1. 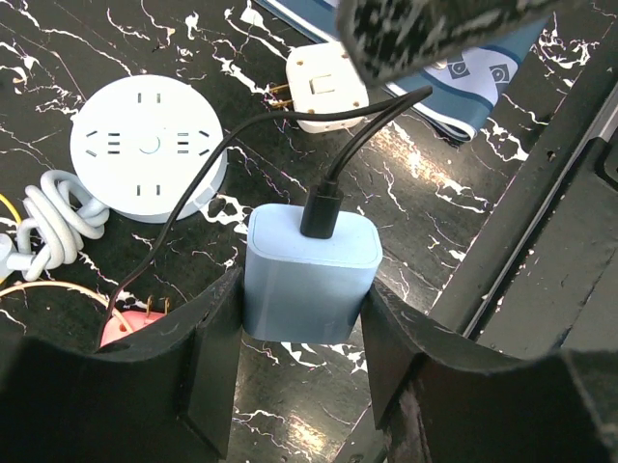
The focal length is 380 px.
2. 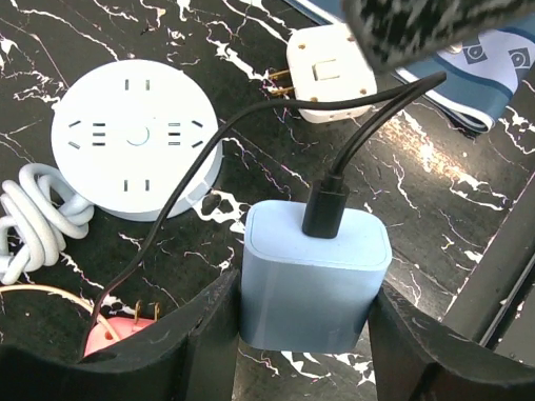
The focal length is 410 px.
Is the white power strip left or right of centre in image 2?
Left
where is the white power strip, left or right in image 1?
Left
